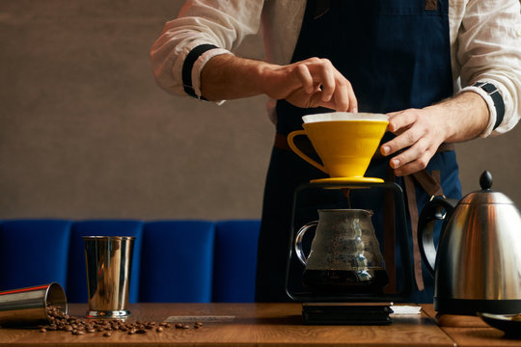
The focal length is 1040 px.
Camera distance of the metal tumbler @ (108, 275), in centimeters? Roughly 147.1 cm.
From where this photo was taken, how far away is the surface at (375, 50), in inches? Roughly 70.7 in.
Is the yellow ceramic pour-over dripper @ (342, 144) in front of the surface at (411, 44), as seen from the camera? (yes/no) Yes.
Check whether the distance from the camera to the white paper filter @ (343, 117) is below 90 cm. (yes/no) No.
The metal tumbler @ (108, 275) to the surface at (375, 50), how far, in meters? Roughly 0.636 m.
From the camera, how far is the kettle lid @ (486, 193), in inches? Roughly 54.2 in.
